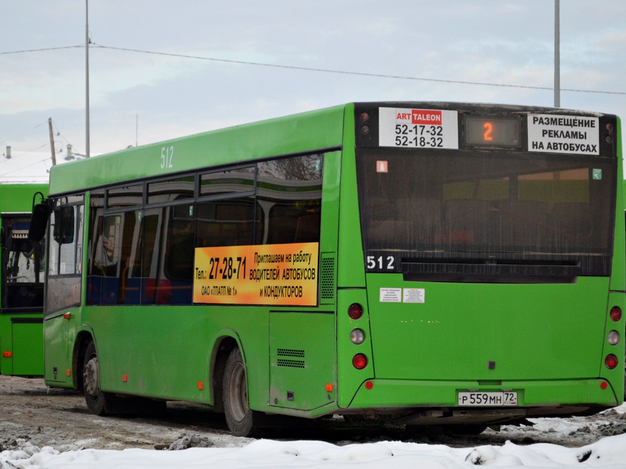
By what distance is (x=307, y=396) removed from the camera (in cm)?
1033

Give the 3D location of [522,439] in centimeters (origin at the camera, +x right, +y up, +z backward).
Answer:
(202, -198, -1177)

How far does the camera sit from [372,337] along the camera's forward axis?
9.91 metres

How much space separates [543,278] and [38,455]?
4.40 metres

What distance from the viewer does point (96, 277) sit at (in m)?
14.9

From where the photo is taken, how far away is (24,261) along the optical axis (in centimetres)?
1927

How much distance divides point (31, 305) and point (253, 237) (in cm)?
882

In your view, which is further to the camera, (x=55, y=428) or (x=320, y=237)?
(x=55, y=428)

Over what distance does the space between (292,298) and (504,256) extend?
1.86m

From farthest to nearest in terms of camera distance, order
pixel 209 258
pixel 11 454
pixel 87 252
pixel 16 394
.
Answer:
pixel 16 394 → pixel 87 252 → pixel 209 258 → pixel 11 454

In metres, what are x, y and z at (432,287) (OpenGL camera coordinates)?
(0.98, -0.44, -10.04)

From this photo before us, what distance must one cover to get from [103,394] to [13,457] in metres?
5.92

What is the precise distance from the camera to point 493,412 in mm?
10327

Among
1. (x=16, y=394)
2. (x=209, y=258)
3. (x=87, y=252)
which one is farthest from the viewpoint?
(x=16, y=394)

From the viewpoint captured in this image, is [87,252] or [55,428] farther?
[87,252]

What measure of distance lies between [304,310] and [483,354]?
1.56 m

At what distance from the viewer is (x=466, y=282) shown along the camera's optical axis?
10140 millimetres

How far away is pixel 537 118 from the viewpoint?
10470 millimetres

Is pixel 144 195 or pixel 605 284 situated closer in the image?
pixel 605 284

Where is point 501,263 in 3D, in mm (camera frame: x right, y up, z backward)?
(1577, -244, -10195)

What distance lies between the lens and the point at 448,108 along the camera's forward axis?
1020 cm

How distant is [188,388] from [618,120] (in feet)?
16.6

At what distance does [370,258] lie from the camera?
389 inches
